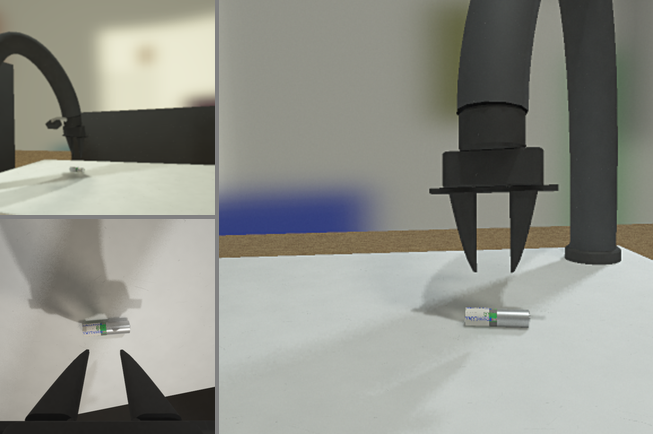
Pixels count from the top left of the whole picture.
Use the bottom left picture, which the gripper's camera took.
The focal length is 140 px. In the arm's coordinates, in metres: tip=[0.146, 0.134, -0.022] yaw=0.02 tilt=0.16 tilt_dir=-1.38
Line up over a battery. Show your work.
Battery: at (106, 328)
Spot straight below the gripper: (104, 332)
Gap right in the picture: about 0.003 m
Gap up in the picture: about 0.006 m
Picture right, in the arm's axes = (cos(yaw), sin(yaw)) = (cos(0.02), sin(0.02)) = (1.000, 0.020)
Picture up, in the arm's axes = (-sin(yaw), cos(yaw)) = (-0.020, 1.000)
Move = gap right * picture right + gap up * picture up = 0.003 * (1.000, 0.020) + 0.006 * (-0.020, 1.000) = (0.003, 0.006) m
Goal = tip + move = (0.146, 0.134) + (0.003, 0.006) = (0.149, 0.140) m
Distance to move = sqrt(0.003^2 + 0.006^2) = 0.007 m
Lined up to begin with (within 0.02 m)? 0.007 < 0.02, so yes
